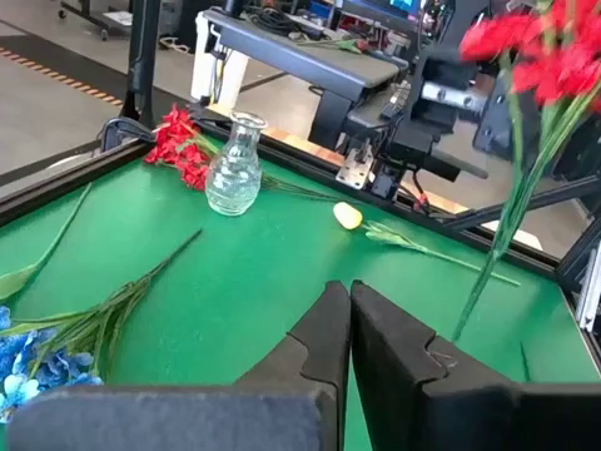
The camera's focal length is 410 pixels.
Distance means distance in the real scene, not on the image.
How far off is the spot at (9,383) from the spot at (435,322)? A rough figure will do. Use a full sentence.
The distance from the spot at (435,322) to the spot at (9,383) is 0.44 metres.
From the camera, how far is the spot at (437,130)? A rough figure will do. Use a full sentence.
The spot at (437,130) is at a depth of 0.31 metres.
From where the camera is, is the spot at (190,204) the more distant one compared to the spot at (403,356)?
yes
